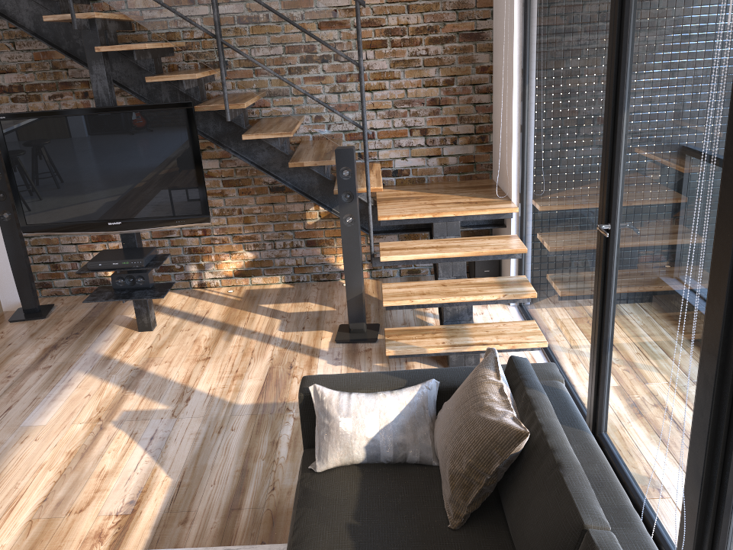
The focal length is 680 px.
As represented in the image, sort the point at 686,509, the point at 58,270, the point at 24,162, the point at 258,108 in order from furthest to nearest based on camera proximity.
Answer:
the point at 58,270, the point at 258,108, the point at 24,162, the point at 686,509

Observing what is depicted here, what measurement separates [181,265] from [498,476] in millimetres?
3816

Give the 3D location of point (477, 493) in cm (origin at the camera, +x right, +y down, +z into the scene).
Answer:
(34, 67, 206)

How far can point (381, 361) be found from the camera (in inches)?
157

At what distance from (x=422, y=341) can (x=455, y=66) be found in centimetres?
214

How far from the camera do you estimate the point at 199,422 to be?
11.3 ft

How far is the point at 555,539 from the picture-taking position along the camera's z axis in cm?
171

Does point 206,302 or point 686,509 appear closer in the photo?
point 686,509

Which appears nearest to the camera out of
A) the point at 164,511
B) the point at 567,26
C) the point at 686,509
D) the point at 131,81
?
the point at 686,509

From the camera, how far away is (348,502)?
2.21 m

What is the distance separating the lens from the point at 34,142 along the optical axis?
159 inches

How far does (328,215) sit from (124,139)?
1.66 metres

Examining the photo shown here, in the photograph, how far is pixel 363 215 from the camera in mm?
4705

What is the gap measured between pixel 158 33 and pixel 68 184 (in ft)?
3.55

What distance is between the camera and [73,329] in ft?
15.6

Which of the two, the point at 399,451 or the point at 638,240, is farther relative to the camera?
the point at 638,240

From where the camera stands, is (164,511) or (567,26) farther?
(567,26)

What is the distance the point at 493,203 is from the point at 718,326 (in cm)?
259

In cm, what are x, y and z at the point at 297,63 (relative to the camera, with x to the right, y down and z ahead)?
(-40, -121, 389)

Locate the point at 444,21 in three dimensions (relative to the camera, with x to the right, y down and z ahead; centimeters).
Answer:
(54, -176, 472)

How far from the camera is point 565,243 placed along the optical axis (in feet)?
11.4

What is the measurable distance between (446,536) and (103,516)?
155cm

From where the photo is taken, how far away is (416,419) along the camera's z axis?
239cm
